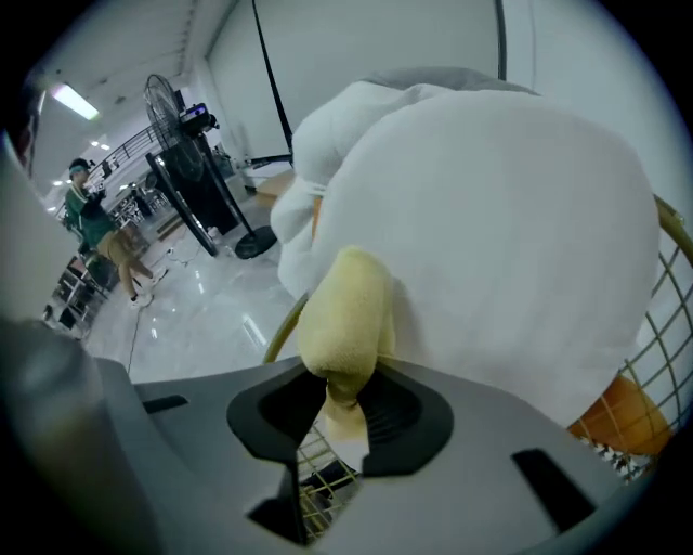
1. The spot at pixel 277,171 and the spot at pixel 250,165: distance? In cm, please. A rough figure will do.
Approximately 101 centimeters.
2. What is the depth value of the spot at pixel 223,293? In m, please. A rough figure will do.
1.00 meters from the camera.
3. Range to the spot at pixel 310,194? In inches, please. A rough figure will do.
About 14 inches from the camera.
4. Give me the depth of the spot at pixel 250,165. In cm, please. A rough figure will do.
I'd estimate 210 centimeters.
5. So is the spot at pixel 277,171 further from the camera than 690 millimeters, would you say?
Yes
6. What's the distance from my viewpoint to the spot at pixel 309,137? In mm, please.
246 millimeters, roughly.
